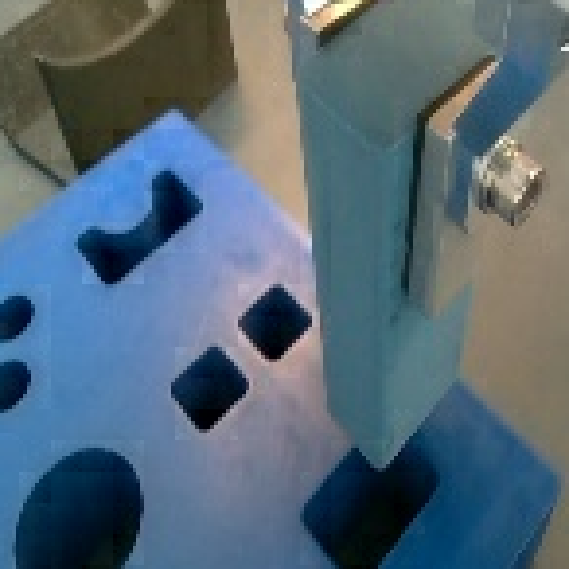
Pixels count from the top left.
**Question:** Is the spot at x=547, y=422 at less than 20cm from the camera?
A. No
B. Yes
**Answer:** A.

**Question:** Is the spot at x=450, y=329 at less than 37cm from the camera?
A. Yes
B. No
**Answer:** A.

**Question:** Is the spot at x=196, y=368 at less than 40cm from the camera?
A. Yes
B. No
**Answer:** A.

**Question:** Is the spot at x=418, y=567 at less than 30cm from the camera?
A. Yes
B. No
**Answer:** A.

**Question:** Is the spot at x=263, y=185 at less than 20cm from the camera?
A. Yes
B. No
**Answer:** B.

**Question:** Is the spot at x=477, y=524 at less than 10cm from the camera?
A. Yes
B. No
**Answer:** B.

